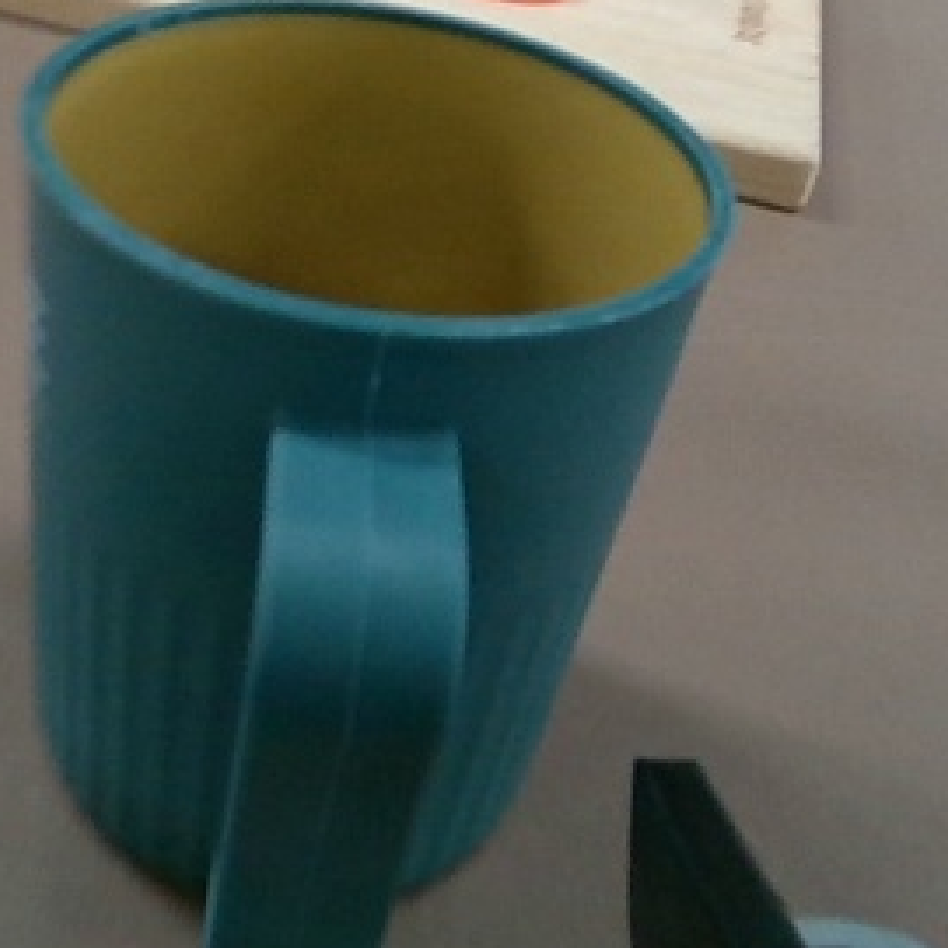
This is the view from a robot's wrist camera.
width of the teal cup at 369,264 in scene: 70 mm
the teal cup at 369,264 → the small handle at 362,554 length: 92 mm
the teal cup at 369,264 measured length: 120 mm
